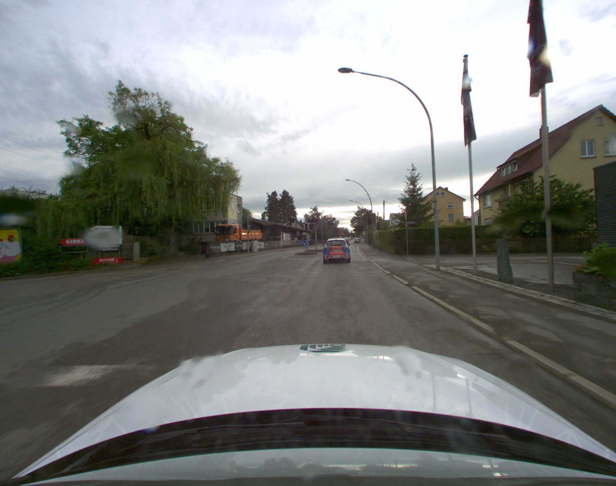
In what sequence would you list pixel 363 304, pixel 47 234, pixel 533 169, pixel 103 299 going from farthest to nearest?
pixel 533 169 → pixel 47 234 → pixel 103 299 → pixel 363 304

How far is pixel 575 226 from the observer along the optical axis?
778 inches

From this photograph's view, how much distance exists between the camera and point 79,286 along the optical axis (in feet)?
34.3

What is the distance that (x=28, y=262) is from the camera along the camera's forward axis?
66.1 ft

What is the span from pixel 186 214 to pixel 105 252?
549 inches

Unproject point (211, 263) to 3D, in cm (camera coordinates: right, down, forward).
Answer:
(-643, 133, 1915)

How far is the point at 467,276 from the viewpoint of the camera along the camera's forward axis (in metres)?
9.22

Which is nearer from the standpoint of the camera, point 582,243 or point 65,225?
point 582,243

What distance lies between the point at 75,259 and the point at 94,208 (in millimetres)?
4057

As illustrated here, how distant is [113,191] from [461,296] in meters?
25.3

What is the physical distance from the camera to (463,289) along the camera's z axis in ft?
24.0

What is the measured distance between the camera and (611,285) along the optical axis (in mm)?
4992

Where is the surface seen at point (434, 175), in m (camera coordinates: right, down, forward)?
(5.32, -2.82, 11.52)

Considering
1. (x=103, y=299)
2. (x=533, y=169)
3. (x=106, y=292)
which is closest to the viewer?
(x=103, y=299)

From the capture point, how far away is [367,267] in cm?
1389

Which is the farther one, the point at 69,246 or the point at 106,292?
the point at 69,246

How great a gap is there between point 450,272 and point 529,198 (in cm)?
1661

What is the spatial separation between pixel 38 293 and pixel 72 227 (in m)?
15.3

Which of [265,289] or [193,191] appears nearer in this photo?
[265,289]

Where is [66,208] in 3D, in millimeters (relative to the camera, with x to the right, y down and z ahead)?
(-17572, -2524, 21177)

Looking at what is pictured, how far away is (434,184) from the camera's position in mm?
11503

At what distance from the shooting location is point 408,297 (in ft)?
22.4

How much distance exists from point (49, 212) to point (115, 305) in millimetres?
19069
